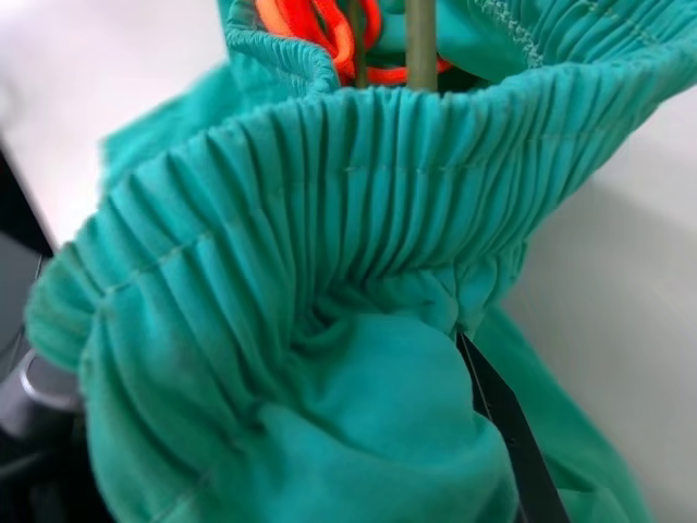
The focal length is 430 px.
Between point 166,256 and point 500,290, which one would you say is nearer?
point 166,256

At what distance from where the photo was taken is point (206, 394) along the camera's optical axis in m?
0.064

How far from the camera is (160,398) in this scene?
62mm

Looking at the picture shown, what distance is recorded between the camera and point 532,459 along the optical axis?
0.202 ft

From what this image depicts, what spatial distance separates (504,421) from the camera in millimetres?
66

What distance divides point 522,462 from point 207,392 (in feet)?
0.154

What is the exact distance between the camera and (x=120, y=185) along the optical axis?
6.1cm

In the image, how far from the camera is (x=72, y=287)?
0.218 ft

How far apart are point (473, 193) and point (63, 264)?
0.065 m

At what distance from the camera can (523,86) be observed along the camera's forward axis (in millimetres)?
63

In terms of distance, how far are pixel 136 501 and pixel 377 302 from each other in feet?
0.152

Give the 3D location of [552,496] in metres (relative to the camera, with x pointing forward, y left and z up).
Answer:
(0.060, -0.030, -0.033)

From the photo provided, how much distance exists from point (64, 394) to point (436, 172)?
0.376 meters

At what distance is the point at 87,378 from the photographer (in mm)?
61

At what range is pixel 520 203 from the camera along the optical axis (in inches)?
2.92

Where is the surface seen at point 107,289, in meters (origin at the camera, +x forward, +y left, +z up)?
(0.064, 0.035, -0.004)

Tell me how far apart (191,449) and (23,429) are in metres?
0.372

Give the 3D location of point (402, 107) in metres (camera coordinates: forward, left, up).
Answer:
(0.061, -0.008, 0.022)

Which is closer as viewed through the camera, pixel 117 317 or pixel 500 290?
pixel 117 317

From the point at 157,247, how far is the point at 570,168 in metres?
0.068

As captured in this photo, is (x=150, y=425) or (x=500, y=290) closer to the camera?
(x=150, y=425)
